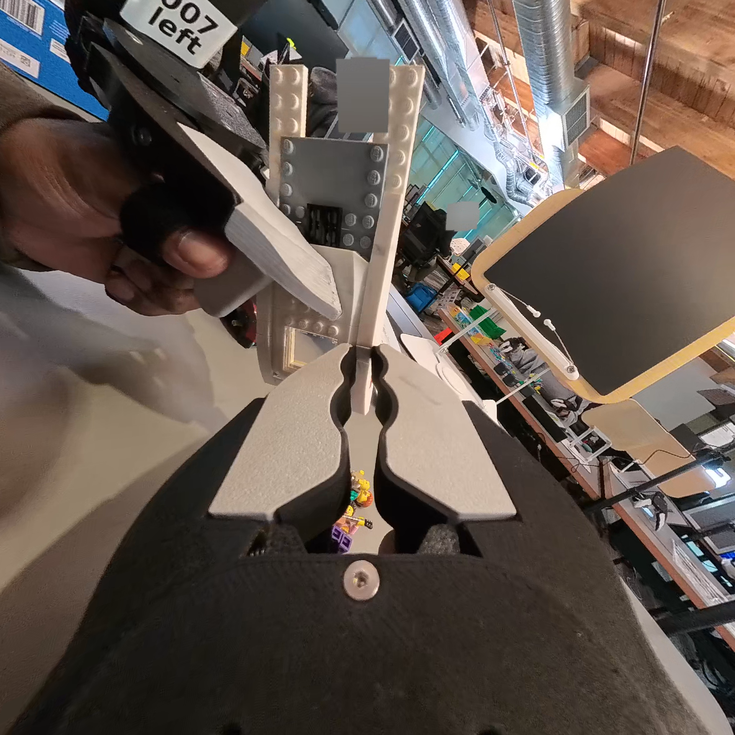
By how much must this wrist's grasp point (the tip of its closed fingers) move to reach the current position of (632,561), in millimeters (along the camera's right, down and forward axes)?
(1151, 848, 1191)

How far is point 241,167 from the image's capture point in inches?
5.28

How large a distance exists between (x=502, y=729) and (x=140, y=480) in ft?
0.582

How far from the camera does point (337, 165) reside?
0.123m

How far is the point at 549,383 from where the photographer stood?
2000mm

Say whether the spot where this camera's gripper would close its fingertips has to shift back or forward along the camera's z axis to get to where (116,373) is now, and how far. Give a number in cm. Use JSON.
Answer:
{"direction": "forward", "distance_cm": 3.8}

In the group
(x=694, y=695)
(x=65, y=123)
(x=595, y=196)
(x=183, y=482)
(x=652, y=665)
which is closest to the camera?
(x=652, y=665)

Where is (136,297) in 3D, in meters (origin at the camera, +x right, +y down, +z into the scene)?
(-0.131, -0.040, 0.175)

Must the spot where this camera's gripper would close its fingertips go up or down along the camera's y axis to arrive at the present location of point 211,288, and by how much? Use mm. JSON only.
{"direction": "up", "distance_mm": 28}

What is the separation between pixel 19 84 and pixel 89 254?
0.237 feet

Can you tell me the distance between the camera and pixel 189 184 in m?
0.115

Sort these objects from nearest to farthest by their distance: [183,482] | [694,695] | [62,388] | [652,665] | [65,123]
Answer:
[652,665], [183,482], [65,123], [62,388], [694,695]

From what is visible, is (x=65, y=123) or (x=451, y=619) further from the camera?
(x=65, y=123)

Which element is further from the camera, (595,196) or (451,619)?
(595,196)

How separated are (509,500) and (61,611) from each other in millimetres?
163

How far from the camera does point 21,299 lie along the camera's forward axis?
17.5 centimetres

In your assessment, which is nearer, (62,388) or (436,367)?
(62,388)

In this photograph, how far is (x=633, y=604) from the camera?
46.2 cm

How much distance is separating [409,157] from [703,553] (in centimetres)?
278.9

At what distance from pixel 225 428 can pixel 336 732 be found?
65 millimetres

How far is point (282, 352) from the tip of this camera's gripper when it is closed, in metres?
0.045

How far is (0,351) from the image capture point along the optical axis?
15.3 cm

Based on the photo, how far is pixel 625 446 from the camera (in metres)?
1.569

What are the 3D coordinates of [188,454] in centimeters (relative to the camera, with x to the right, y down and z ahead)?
(-10.4, 5.1, 18.0)

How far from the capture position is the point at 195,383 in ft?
0.701

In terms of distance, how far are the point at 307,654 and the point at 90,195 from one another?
0.176 m

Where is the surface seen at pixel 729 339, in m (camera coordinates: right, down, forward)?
(5.522, -0.430, 4.709)
